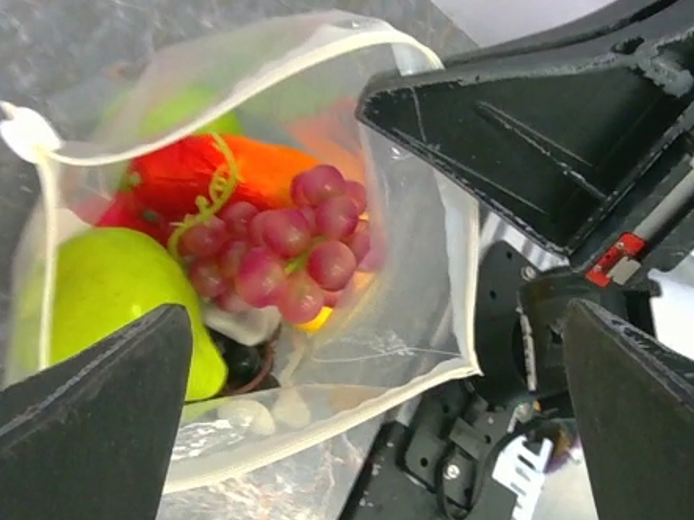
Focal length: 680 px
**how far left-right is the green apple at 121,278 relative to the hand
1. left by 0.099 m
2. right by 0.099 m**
1

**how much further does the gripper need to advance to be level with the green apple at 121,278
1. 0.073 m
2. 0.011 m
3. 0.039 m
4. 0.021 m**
1

